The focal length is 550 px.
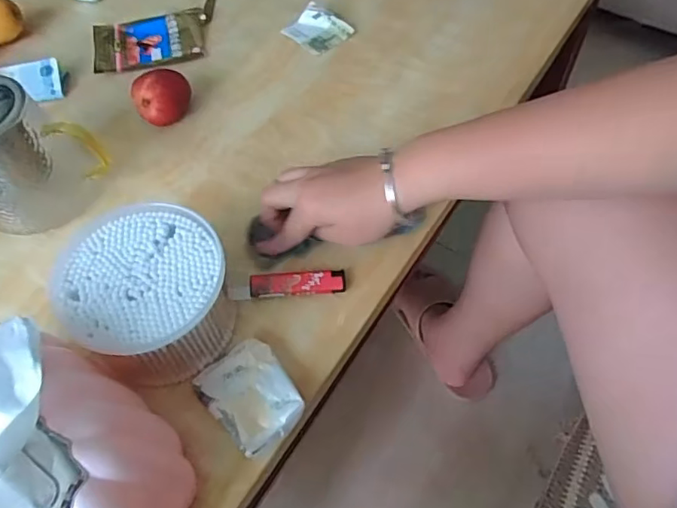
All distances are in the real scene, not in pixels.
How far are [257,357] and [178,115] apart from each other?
0.28 metres

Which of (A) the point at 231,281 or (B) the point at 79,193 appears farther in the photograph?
(B) the point at 79,193

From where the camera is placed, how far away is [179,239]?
0.41 meters

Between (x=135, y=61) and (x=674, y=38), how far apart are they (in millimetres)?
1152

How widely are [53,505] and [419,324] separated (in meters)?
0.66

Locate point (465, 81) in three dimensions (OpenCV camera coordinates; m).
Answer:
(0.140, -0.191, 0.603)

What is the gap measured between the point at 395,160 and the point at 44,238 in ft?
1.07

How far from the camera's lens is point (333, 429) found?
833mm

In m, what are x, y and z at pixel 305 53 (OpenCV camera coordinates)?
(-0.038, -0.229, 0.620)

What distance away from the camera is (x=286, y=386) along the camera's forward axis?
40.0 centimetres

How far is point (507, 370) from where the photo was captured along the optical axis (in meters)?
0.85

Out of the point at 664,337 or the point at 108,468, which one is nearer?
the point at 108,468

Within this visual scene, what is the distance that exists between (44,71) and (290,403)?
461mm

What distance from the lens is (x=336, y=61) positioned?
618 mm

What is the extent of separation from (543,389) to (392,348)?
23.2 cm

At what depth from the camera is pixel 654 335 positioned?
0.45 meters

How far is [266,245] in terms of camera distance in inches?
18.68

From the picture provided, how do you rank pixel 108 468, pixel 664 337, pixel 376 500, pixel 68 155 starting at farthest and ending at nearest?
pixel 376 500, pixel 68 155, pixel 664 337, pixel 108 468

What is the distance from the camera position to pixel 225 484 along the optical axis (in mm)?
390

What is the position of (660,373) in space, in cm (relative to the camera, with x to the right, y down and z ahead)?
(25.7, 9.5, 44.5)

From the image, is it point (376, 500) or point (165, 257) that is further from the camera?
point (376, 500)

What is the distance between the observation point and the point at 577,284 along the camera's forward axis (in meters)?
0.50

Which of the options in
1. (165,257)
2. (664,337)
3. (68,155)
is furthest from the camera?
(68,155)
